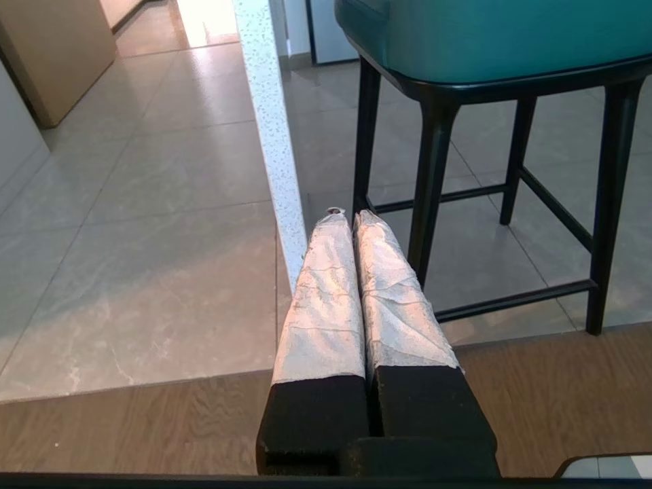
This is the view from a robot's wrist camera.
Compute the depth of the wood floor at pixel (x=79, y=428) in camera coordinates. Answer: 83.1 centimeters
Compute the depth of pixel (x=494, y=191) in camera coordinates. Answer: 107.7 centimeters
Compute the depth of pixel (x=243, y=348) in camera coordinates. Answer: 94.3 centimeters
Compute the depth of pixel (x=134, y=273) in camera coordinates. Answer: 117.0 centimeters
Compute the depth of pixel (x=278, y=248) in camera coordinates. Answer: 120.0 centimeters
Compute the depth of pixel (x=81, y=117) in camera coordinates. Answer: 207.4 centimeters
